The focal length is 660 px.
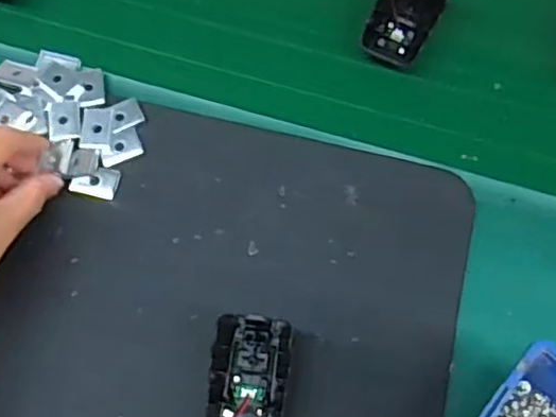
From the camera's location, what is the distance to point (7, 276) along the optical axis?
409mm

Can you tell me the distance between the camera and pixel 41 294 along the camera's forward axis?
40.8 cm

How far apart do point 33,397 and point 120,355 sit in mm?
54

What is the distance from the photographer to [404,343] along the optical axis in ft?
1.296

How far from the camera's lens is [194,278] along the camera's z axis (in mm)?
411

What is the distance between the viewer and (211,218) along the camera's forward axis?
16.70 inches

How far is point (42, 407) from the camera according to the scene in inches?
15.23

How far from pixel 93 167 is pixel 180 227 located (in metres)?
0.068

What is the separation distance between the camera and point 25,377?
39.2 cm

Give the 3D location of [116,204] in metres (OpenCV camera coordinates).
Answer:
(-0.103, -0.003, 0.425)

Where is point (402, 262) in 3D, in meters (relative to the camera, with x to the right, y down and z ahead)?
(0.078, 0.034, 0.412)

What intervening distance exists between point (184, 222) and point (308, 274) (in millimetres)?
86

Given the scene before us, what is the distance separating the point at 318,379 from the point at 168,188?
15.4 centimetres

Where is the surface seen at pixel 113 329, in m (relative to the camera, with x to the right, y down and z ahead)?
(-0.100, 0.073, 0.403)

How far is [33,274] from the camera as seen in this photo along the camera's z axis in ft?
1.347

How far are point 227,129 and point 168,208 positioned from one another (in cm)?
6.6

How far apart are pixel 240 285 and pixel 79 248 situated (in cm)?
10.5

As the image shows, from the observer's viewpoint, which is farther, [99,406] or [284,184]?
[284,184]

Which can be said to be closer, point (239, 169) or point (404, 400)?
point (404, 400)

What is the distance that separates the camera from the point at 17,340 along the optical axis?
39.9 cm

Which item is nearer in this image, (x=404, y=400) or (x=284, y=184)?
(x=404, y=400)
